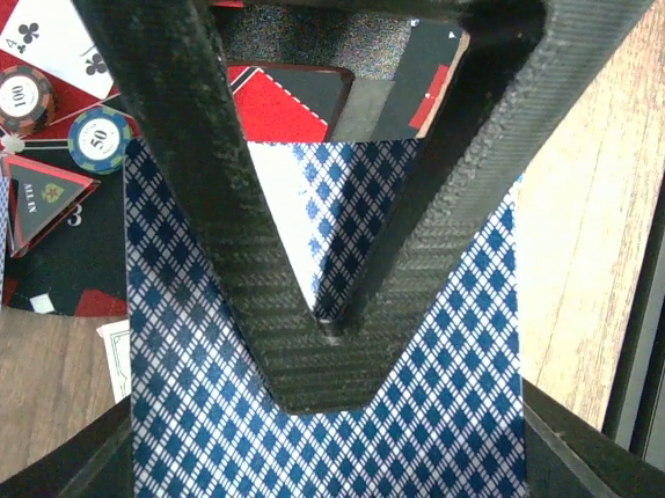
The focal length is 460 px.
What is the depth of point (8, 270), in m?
0.285
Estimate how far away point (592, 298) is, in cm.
27.3
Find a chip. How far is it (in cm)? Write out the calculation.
Location: (21, 99)
Opposite edges: (0, 123), (45, 78)
Apparent size = √((45 - 0)² + (123 - 78)²) = 64 px
Real size ≈ 4.0 cm
Depth = focal length · real size / apparent size = 460 · 4.0 / 64 = 28.8 cm
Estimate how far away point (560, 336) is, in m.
0.272
